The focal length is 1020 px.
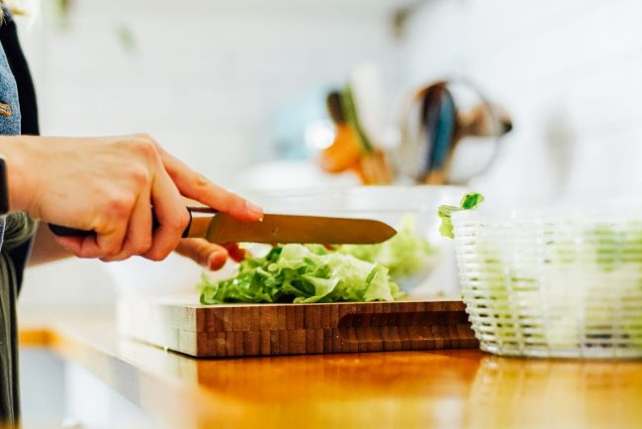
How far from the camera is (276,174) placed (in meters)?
2.19

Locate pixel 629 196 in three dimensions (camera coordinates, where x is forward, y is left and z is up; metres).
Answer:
(1.56, -0.46, 0.03)

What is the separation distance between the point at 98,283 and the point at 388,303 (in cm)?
147

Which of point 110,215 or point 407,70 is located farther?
point 407,70

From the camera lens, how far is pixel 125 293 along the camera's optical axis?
1.63 meters

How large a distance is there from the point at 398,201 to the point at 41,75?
1246mm

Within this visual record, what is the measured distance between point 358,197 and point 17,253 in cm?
48

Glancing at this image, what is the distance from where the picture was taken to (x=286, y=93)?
8.05 feet

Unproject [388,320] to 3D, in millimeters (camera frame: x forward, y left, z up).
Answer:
(1042, -68, -108)

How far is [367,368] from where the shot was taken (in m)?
0.87

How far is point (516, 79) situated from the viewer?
193 centimetres

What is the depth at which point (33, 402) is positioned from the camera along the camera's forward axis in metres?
1.96

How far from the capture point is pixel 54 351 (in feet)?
6.15

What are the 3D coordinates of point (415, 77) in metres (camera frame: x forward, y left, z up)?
(2.43, -0.22, 0.32)

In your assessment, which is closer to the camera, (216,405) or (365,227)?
(216,405)

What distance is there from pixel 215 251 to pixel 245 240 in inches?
7.6

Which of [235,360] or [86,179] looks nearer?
[86,179]

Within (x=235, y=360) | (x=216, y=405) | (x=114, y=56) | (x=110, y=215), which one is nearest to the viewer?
(x=216, y=405)

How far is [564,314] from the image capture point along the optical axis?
34.9 inches

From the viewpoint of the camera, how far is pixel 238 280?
1.06 metres

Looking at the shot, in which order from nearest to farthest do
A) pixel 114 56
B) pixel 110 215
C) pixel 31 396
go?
pixel 110 215
pixel 31 396
pixel 114 56

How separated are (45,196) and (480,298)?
42 centimetres

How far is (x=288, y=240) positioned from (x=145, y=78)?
1.46 meters
